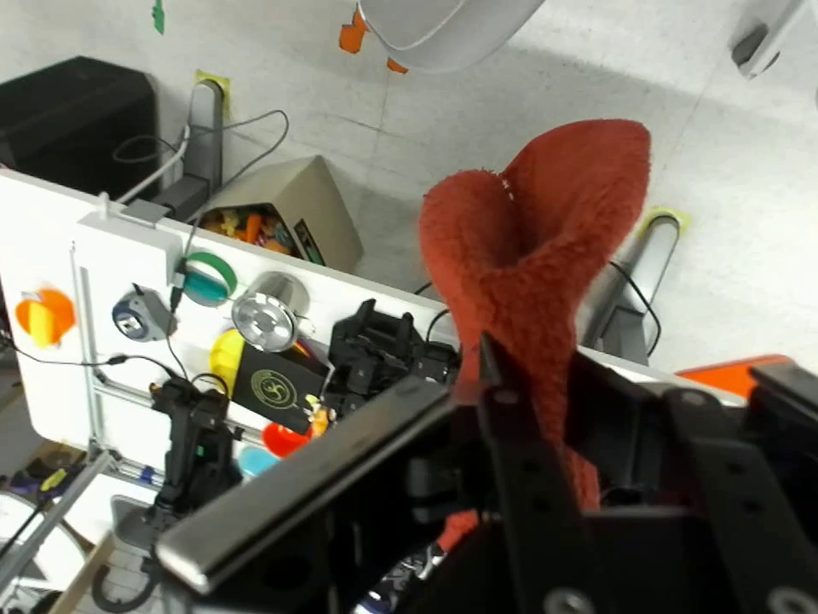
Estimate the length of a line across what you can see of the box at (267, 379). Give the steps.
Physical span ≈ 11.4 cm
Edge pixels: (238, 369), (307, 394)
Apparent span = √((307 − 238)² + (394 − 369)²) = 73 px
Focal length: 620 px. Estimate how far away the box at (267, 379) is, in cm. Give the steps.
Depth = focal length × physical span / apparent span = 620 × 11.4 / 73 = 96.8 cm
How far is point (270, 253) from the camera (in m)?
0.905
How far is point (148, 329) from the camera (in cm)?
95.7
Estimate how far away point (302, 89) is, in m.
1.391
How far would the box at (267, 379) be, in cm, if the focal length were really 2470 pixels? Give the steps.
Depth = focal length × physical span / apparent span = 2470 × 11.4 / 73 = 385.7 cm
